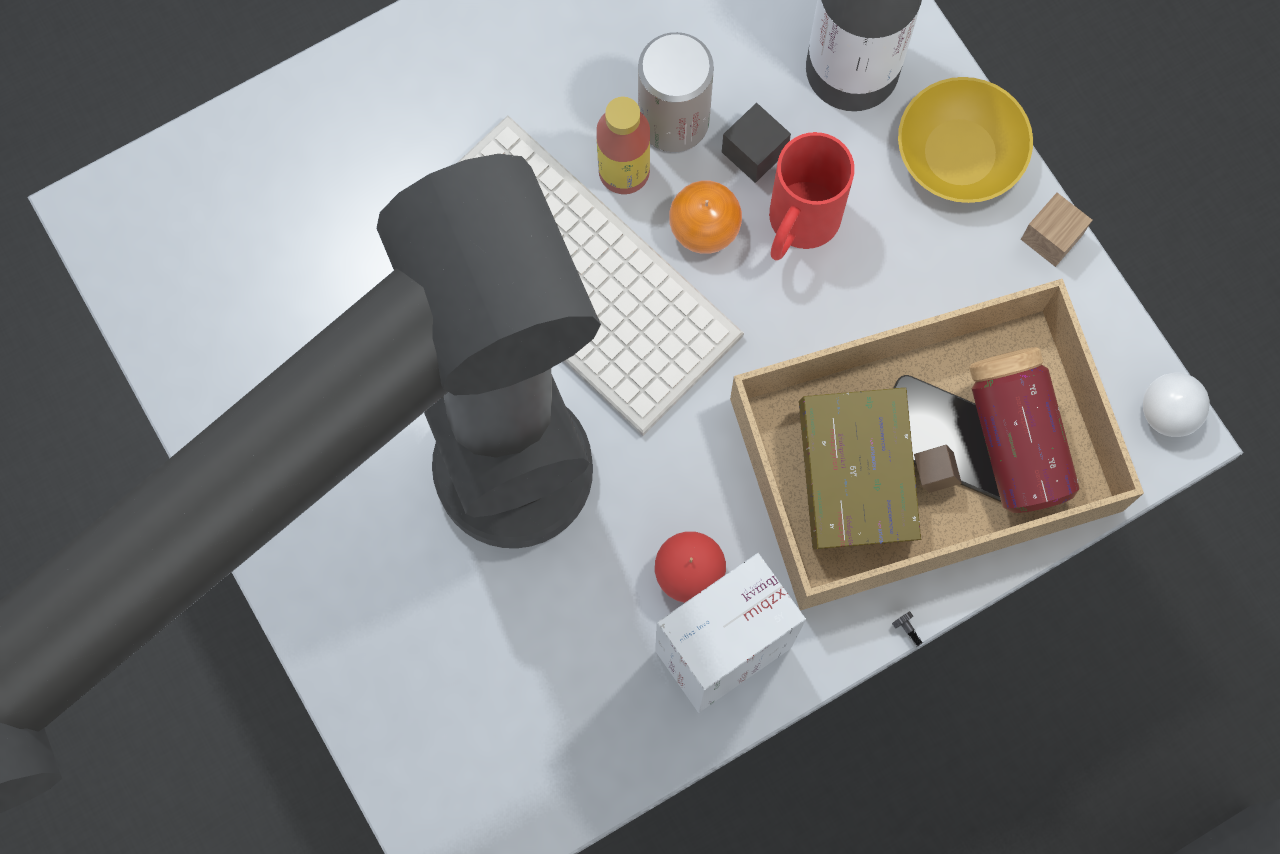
What's the camera's distance to the cube at <937, 468>?

1.70 m

Depth to pixel <839, 479>, please.

1.68 m

From the camera, how far is the box at <859, 468>?

1.68 m

What's the as-the-crow-flies distance from the cube at <937, 468> to the box at <859, 468>?

0.07 m

Check whether the distance from the camera to the bolt at <908, 627> exceeds 3.1 m. (Y/N)

N

